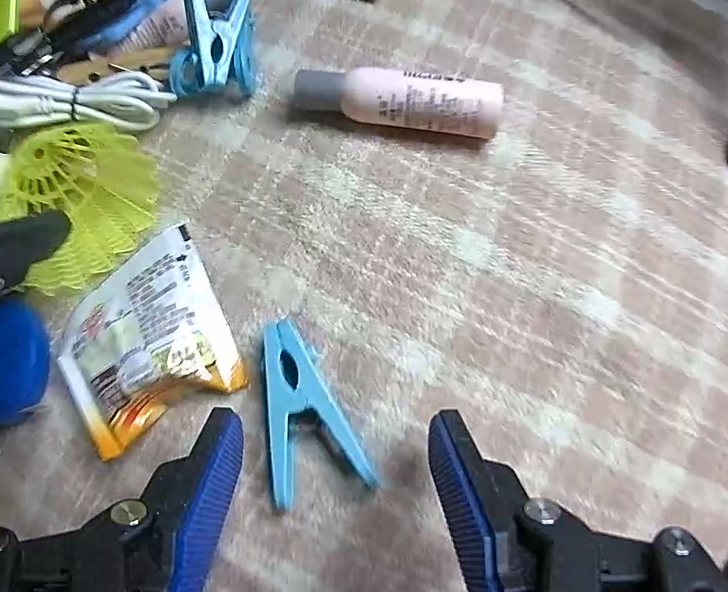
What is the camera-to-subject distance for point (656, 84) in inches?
6.56

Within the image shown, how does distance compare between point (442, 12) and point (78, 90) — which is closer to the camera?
point (78, 90)

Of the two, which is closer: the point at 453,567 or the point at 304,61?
the point at 453,567

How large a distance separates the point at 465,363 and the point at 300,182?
81 millimetres

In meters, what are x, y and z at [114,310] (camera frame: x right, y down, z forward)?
(-0.080, 0.005, 0.141)

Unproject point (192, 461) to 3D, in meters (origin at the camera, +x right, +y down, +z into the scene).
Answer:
(-0.035, 0.034, 0.091)

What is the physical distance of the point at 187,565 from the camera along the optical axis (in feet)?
0.219

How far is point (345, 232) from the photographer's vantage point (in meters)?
0.157

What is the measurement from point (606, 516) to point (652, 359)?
0.053m

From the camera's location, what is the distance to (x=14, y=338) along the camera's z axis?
5.48 inches

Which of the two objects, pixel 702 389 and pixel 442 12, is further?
pixel 442 12

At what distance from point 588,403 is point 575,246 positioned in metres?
0.051

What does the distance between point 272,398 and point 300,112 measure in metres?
0.104

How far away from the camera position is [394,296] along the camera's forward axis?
150mm

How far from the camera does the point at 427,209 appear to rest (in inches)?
6.18

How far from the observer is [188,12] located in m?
0.151

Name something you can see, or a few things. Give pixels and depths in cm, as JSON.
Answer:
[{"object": "loose blue clothespin", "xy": [279, 416], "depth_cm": 13.3}, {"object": "plaid carpet", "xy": [569, 282], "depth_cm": 14.8}]

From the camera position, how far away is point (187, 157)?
16.8 centimetres
